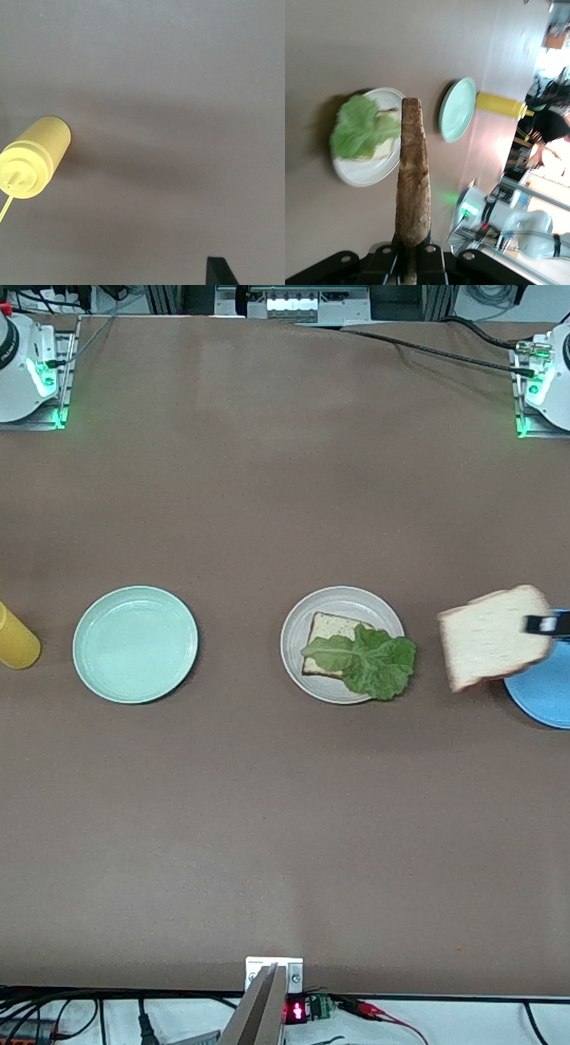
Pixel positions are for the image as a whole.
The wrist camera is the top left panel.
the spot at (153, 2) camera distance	50.5 centimeters
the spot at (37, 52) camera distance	51.7 centimeters
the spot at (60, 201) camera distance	58.4 centimeters
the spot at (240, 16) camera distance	51.4 centimeters
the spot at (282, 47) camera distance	52.9 centimeters
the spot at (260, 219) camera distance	60.5 centimeters
